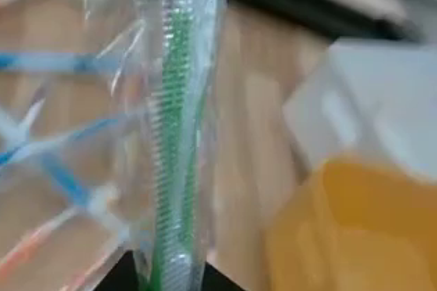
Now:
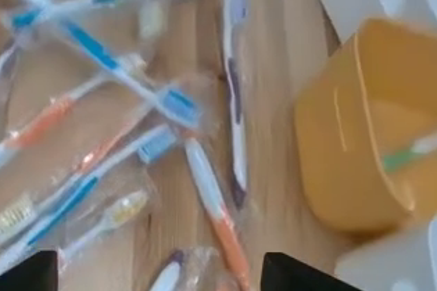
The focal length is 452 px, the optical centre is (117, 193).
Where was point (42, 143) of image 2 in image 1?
[12, 279]
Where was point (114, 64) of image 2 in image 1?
[86, 198]
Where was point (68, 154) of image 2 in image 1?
[39, 290]
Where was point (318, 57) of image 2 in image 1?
[286, 183]
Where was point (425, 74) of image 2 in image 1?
[387, 203]
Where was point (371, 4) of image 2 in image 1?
[330, 136]
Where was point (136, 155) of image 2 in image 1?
hidden
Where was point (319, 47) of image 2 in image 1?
[287, 173]
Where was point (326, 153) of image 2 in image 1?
[297, 286]
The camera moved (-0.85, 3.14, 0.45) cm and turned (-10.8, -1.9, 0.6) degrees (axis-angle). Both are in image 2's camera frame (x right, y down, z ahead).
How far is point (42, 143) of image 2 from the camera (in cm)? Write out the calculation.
Match in image 1: (12, 279)
Lens distortion: small
Corrected for the turn = (12, 279) rotated by (10.8, 1.9, -0.6) degrees = (30, 193)
Shift in y = 193 - 143 = 50 px
Pixels from centre = 193 - 193 = 0 px
Depth = (focal length * move down - pixels from centre * move ahead) / shift = (452 * 3.14 - 0 * 0.45) / 50 = (1419.28 - 0) / 50 = 1419.28 / 50 = 28.4 cm
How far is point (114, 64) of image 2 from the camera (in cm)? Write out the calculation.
Match in image 1: (86, 198)
Lens distortion: small
Corrected for the turn = (86, 198) rotated by (10.8, 1.9, -0.6) degrees = (100, 112)
Shift in y = 112 - 64 = 48 px
Pixels from centre = 112 - 193 = -81 px
Depth = (focal length * move down - pixels from centre * move ahead) / shift = (452 * 3.14 - (-81) * 0.45) / 48 = (1419.28 - (-36.45)) / 48 = 1455.73 / 48 = 30.3 cm
